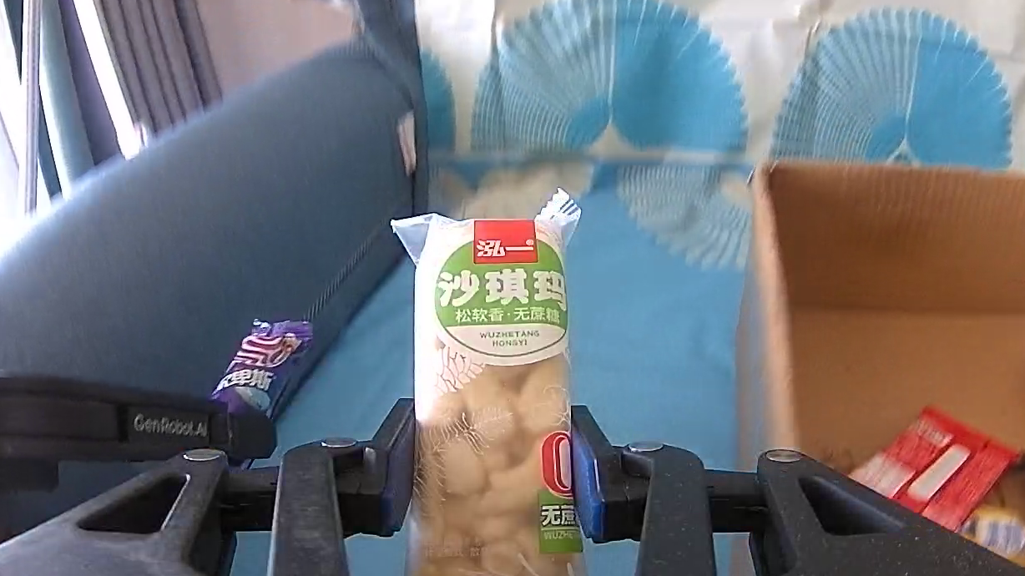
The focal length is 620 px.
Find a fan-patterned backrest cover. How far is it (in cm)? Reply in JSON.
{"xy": [751, 27], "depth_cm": 51.3}
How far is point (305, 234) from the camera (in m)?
0.437
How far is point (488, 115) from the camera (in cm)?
59.3
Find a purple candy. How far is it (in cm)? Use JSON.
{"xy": [260, 363], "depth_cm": 25.7}
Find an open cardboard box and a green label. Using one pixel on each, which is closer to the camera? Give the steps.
Open cardboard box: at (917, 244), depth ≈ 32.1 cm
Green label: at (502, 310), depth ≈ 13.4 cm
Compare the depths: 13.4 < 32.1
Closer to the camera: green label
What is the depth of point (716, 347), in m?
0.392
